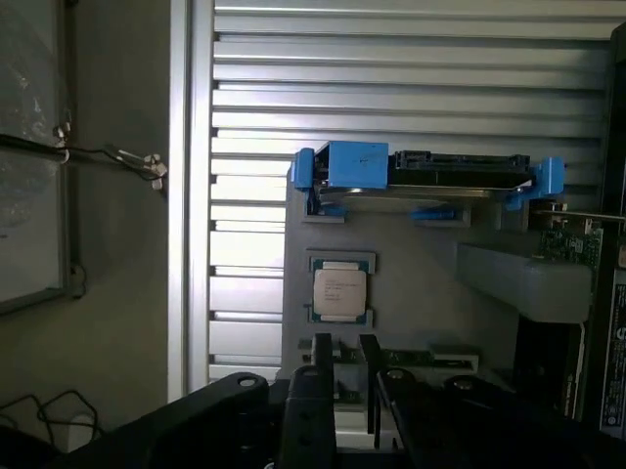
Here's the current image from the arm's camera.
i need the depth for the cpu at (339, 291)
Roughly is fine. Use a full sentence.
From the viewpoint of this photo, the cpu at (339, 291) is 31 cm away.
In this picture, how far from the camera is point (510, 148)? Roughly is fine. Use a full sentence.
The range from the camera to point (510, 148) is 32 cm.
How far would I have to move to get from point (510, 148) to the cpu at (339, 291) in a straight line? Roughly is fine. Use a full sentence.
The straight-line distance between point (510, 148) and the cpu at (339, 291) is 19 cm.
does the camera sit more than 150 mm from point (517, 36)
yes
